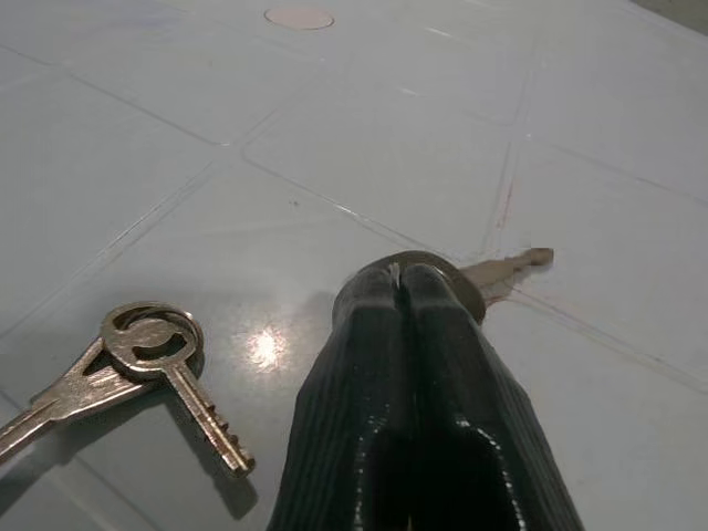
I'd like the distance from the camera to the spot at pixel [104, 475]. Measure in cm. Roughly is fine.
9 centimetres.
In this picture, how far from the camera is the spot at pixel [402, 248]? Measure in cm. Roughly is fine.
15 centimetres.
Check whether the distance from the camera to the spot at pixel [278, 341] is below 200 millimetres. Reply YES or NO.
YES.
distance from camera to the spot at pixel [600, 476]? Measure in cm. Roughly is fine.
11 centimetres.
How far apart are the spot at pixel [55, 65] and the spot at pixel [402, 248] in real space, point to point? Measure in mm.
193 millimetres.
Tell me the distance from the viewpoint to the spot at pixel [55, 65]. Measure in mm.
216 millimetres.
